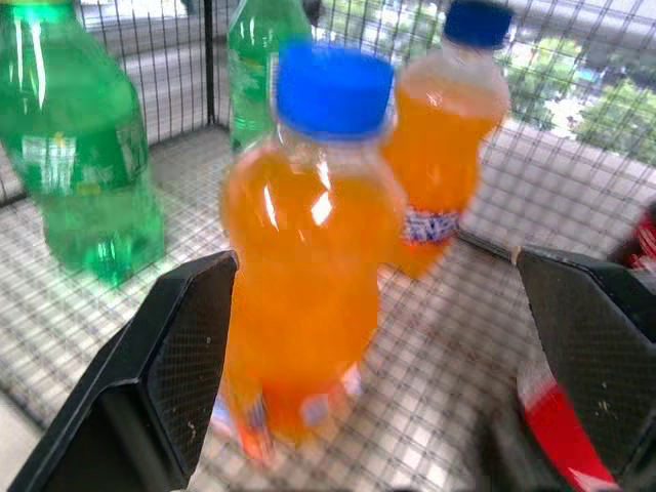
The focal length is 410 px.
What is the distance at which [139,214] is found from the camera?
228mm

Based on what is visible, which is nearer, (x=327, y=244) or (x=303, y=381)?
(x=327, y=244)

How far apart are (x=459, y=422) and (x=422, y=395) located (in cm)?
2.1

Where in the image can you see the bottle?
(306, 296)

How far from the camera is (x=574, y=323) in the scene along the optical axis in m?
0.079

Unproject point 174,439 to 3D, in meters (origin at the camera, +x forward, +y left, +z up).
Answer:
(0.065, 0.024, -0.032)

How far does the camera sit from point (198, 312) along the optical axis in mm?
76

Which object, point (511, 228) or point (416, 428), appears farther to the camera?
point (511, 228)

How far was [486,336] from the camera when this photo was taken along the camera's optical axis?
9.57 inches

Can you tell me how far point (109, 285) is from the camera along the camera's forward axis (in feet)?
0.773

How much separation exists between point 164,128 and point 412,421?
1.063 ft

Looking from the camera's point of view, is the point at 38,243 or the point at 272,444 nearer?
the point at 272,444

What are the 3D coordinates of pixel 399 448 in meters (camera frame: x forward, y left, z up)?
(0.186, -0.035, -0.094)

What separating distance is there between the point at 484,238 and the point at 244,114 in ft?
0.652

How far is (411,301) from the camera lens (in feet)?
0.843

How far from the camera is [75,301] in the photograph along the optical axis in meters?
0.223

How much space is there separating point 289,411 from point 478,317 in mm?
147

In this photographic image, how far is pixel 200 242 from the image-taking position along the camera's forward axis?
0.896ft
